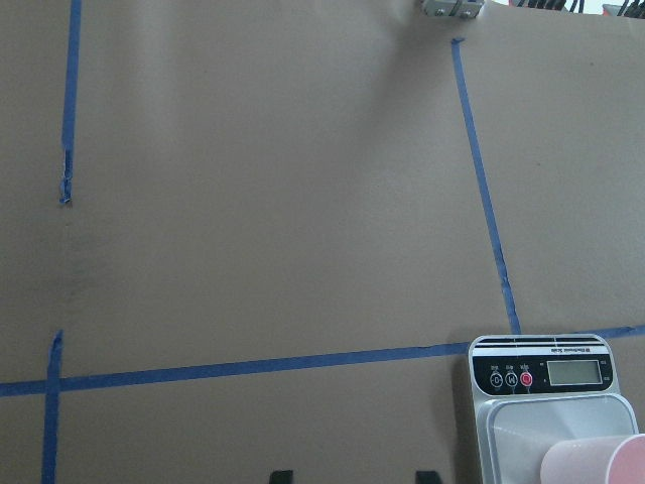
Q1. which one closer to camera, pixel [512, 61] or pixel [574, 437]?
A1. pixel [574, 437]

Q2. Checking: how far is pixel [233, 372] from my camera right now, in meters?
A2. 0.383

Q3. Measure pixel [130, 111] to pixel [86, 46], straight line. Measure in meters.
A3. 0.079

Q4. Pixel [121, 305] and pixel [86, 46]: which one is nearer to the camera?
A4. pixel [121, 305]

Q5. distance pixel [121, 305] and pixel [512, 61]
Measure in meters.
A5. 0.496

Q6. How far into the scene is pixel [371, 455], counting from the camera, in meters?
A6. 0.386

